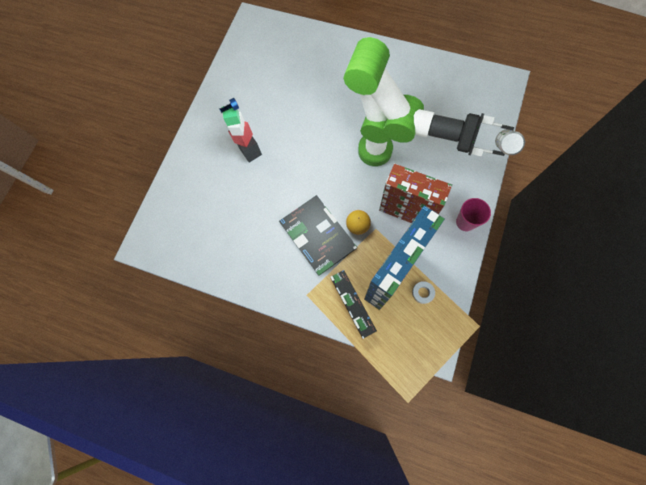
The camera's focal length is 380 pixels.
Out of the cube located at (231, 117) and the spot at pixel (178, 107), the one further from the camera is the spot at pixel (178, 107).
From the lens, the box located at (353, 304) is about 104.1 cm away.
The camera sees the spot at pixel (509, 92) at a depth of 123.7 cm.
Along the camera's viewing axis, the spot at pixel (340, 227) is 113.1 cm out.
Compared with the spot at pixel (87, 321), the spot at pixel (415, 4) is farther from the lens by 44.0 cm.
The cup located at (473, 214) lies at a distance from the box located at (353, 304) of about 44.2 cm.
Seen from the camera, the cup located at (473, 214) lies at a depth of 111.6 cm.
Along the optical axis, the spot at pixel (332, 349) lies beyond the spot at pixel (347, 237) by 80.8 cm.
